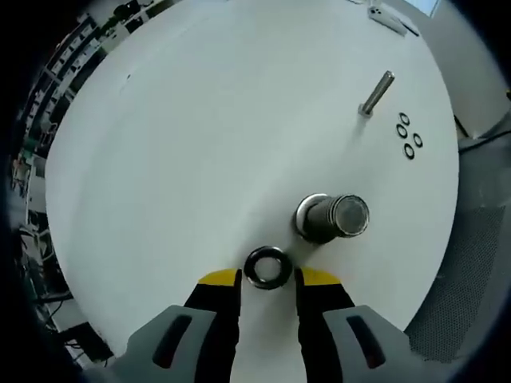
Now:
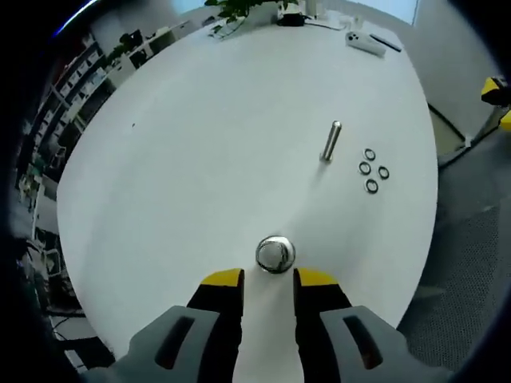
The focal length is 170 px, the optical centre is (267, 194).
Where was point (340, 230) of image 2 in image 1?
[382, 193]
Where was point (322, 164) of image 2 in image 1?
[361, 118]
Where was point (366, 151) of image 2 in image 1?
[401, 115]
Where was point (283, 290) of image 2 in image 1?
[319, 265]
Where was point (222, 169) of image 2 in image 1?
[240, 110]
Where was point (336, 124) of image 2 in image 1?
[389, 75]
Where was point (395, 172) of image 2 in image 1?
[427, 143]
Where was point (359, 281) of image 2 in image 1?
[396, 255]
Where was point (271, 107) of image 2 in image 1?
[298, 53]
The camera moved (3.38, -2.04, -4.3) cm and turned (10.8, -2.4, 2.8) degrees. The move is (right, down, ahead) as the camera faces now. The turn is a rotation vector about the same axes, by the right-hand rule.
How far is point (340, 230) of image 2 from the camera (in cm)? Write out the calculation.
Same point in image 1: (382, 193)
Lens distortion: too large to triangulate
Depth ~ 16.8 cm
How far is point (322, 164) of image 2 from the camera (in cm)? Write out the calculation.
Same point in image 1: (361, 118)
Lens distortion: too large to triangulate
Depth ~ 19.6 cm
